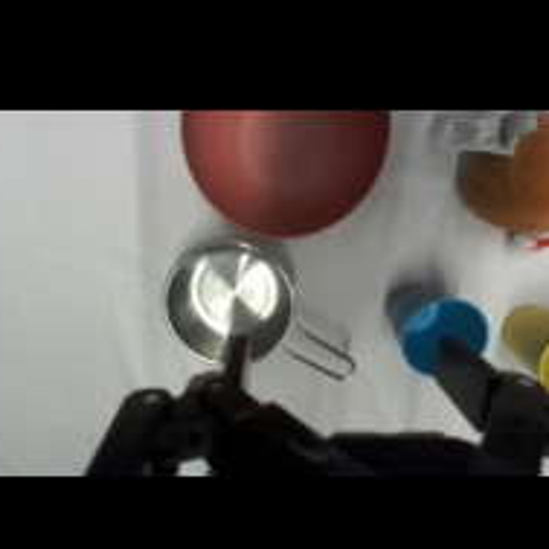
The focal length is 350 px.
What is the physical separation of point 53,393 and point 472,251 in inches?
20.89

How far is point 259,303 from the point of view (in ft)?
1.324

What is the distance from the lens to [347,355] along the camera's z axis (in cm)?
41.0

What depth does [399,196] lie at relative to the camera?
37.1cm

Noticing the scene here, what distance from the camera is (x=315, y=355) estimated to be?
417mm

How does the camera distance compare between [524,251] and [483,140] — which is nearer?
[483,140]

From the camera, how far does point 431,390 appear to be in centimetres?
42.0

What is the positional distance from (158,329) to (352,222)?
257 millimetres

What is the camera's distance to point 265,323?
39.9 cm

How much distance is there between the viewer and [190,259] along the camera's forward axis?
36.1 cm

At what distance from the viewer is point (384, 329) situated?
40.6 centimetres

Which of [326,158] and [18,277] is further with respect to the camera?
[18,277]

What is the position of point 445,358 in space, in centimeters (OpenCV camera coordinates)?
(6.9, 3.4, 13.8)

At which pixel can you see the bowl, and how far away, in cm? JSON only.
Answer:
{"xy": [286, 169], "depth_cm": 36.4}

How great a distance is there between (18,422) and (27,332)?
0.133 metres

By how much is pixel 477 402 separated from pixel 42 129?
0.443 meters

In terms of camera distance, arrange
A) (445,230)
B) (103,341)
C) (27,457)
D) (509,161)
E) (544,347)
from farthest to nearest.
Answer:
1. (27,457)
2. (103,341)
3. (445,230)
4. (544,347)
5. (509,161)

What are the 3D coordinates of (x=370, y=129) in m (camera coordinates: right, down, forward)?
(0.084, -0.126, 0.313)
